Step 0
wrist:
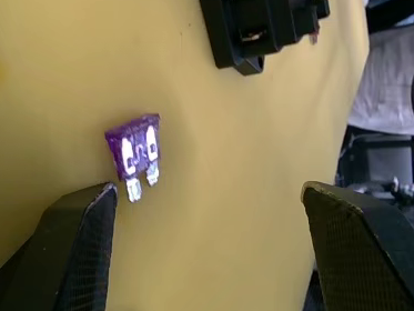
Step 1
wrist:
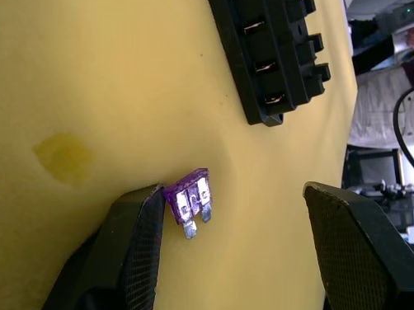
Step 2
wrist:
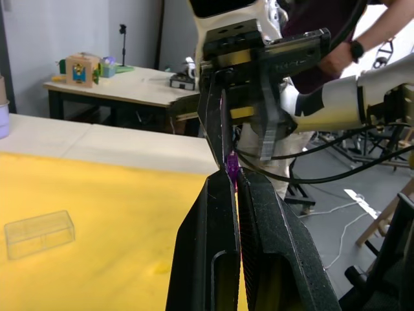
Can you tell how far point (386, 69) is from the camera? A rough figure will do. 271 mm
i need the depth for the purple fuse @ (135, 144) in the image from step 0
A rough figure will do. 108 mm
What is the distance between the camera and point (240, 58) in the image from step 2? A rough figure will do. 149 mm
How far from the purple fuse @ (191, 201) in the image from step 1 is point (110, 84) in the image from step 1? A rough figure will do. 41 mm
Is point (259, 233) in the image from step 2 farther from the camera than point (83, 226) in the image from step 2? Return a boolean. False
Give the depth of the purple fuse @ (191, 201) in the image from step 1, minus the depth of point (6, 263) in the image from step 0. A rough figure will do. 29 mm
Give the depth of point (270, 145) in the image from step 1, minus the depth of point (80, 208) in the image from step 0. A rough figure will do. 111 mm
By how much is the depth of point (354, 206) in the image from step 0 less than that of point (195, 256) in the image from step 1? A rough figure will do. 27 mm
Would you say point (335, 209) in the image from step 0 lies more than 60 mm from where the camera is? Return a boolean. True
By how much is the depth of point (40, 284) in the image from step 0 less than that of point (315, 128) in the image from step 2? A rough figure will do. 264 mm
